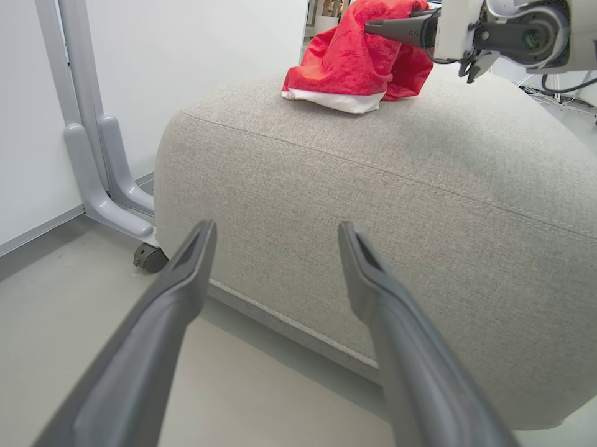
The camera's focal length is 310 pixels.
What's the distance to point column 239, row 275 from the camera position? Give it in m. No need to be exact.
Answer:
Approximately 0.36 m.
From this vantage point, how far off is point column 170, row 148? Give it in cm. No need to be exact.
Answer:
Approximately 35 cm.
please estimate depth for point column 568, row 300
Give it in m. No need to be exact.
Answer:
Approximately 0.25 m.
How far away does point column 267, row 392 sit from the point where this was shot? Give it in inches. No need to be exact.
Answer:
Approximately 16 in.
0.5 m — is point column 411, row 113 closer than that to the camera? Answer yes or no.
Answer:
Yes.
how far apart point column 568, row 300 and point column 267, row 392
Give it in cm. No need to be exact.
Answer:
Approximately 33 cm.
